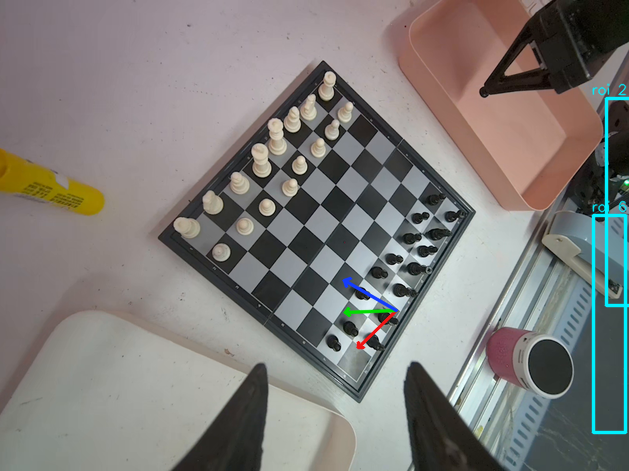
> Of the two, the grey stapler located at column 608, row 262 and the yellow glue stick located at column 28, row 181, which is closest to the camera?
yellow glue stick
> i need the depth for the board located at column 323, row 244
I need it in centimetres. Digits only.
27.9
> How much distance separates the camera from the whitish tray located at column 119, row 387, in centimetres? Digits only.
25.7
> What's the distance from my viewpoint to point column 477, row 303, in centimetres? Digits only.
32.6
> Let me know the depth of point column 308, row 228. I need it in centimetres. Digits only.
27.8
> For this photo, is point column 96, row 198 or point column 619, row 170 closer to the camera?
point column 96, row 198
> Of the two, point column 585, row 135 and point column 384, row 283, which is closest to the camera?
point column 384, row 283
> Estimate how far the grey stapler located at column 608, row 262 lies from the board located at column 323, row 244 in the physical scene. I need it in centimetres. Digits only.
35.9
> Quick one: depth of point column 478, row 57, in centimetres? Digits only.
35.7
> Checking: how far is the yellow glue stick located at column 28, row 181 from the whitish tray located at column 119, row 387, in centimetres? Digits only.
17.6
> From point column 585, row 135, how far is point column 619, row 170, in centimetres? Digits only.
7.3
